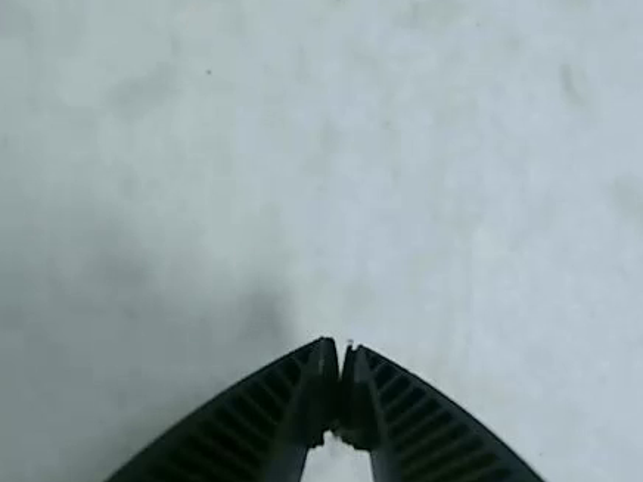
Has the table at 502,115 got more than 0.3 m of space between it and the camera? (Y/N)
N

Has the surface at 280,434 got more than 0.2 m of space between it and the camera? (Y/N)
N

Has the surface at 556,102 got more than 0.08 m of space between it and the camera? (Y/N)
Y

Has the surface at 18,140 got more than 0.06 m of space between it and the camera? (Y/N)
Y

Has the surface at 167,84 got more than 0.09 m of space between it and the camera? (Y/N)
Y

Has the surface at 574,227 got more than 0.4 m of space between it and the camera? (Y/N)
N

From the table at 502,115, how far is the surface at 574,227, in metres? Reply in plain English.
Going straight from the table at 502,115 to the surface at 574,227 covers 0.03 m.

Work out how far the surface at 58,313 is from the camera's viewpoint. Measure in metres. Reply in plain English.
The surface at 58,313 sits 0.13 m from the camera.

